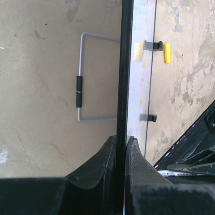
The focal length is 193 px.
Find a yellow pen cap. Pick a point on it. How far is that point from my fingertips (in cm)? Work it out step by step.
Where the fingertips would meet: pixel (122, 140), depth ≈ 14.8 cm
Yellow pen cap: pixel (167, 53), depth ≈ 42.7 cm
Ahead = object depth - fingertip depth = 42.7 - 14.8 = 27.9 cm
Right of the fingertips ≈ 8.5 cm
Down from the fingertips ≈ -14.8 cm
Straight-line distance = √(ahead² + right² + down²) = √(27.9² + 8.5² + (-14.8)²) = 32.7 cm
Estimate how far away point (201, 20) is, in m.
0.48
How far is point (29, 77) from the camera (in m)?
0.29
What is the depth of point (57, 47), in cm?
30.3
